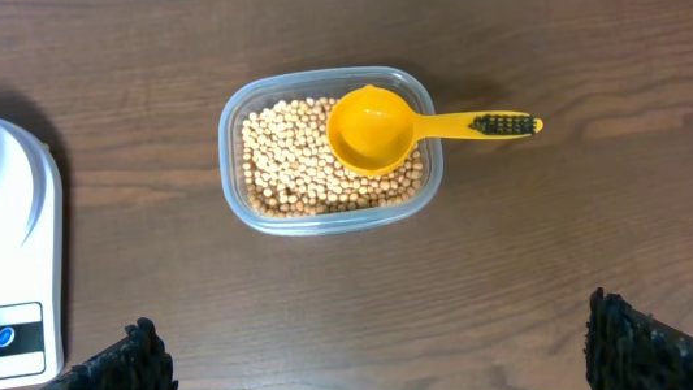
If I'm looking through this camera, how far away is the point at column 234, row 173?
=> 30.9 cm from the camera.
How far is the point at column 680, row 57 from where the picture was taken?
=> 40.8 cm from the camera.
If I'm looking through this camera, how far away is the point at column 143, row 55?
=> Its depth is about 40.2 cm.
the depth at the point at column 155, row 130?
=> About 38.5 cm.
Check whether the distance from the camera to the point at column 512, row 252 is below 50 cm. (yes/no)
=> yes
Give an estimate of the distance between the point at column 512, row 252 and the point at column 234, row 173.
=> My estimate is 24.1 cm.
